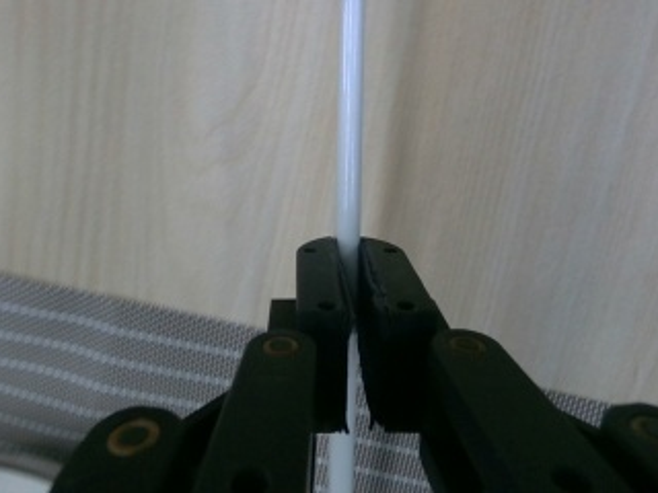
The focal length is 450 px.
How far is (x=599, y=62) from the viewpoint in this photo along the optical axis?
0.15 metres

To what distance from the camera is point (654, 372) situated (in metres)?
0.17

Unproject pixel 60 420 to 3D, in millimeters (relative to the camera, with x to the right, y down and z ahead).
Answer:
(-115, 74, 185)

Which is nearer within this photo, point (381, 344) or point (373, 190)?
point (381, 344)

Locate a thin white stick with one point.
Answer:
(348, 124)

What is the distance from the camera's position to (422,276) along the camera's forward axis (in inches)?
6.67

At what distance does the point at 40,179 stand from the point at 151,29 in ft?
0.24

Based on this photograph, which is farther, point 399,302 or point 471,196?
point 471,196

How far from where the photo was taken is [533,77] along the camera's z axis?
15.6 centimetres

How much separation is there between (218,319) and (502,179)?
0.12 meters

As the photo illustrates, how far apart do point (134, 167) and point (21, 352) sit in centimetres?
9.4

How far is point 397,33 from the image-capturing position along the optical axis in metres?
0.16

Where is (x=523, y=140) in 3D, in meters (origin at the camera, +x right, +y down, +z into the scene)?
(0.069, -0.037, 0.160)

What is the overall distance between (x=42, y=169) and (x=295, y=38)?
110 millimetres

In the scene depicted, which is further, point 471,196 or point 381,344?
point 471,196

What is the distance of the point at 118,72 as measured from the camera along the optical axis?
163 millimetres

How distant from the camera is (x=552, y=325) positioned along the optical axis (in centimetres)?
17.0

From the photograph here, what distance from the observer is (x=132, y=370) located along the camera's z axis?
180 millimetres
